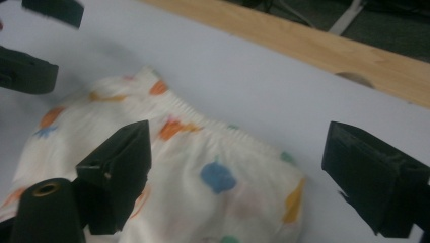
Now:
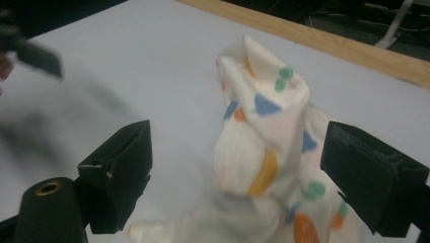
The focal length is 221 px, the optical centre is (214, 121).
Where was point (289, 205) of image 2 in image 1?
out of view
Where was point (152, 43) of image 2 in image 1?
[57, 45]
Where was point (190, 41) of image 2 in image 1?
[104, 40]
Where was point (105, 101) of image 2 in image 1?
out of view
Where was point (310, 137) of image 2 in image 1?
[230, 172]
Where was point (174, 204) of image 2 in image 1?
out of view
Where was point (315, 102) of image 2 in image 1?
[244, 118]
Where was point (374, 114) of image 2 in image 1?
[312, 130]
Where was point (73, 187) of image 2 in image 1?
on the gripper
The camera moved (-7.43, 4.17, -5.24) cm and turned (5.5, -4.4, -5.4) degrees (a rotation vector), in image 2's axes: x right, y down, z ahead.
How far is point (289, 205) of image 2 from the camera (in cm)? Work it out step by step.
Match in image 1: out of view, so can't triangulate
Estimated depth ≈ 15.4 cm
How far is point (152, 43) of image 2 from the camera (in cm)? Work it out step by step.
Match in image 1: (57, 45)
Lens distortion: small
Corrected for the turn = (57, 45) rotated by (-5.5, 4.4, 5.4) degrees = (91, 59)
Disparity in x = 91 − 152 = -61 px
Pixels from centre = 91 − 214 = -123 px
Depth = (focal length × move right − pixels from centre × move ahead) ÷ disparity = (221 × (-7.43) − (-123) × (-5.24)) ÷ (-61) = (-1642.03 − 644.52) ÷ (-61) = -2286.55 ÷ (-61) = 37.5 cm
